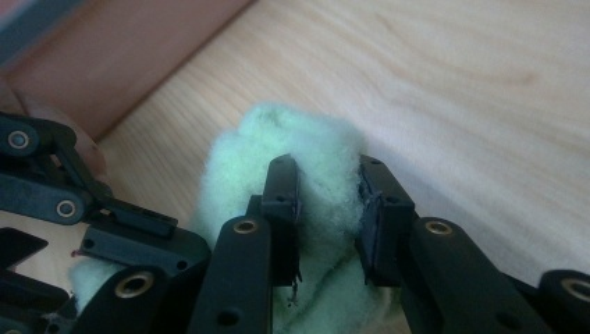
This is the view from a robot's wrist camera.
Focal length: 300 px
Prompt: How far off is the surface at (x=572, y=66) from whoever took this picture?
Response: approx. 5.5in

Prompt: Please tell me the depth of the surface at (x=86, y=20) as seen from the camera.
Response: approx. 7.1in

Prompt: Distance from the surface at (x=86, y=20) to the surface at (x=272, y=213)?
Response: approx. 7.4in

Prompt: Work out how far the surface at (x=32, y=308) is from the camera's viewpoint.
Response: approx. 3.9in

